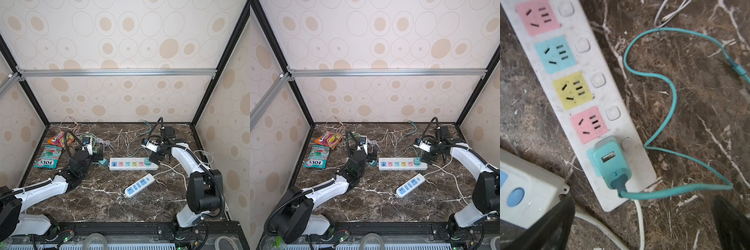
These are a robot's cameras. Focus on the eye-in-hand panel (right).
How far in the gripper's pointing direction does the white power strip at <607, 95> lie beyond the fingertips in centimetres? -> around 10.9 cm
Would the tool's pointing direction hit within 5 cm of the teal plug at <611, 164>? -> yes
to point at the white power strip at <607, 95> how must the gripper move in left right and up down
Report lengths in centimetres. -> left 4.2 cm, then up 3.8 cm
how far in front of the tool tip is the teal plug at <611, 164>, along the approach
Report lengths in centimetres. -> around 3.9 cm
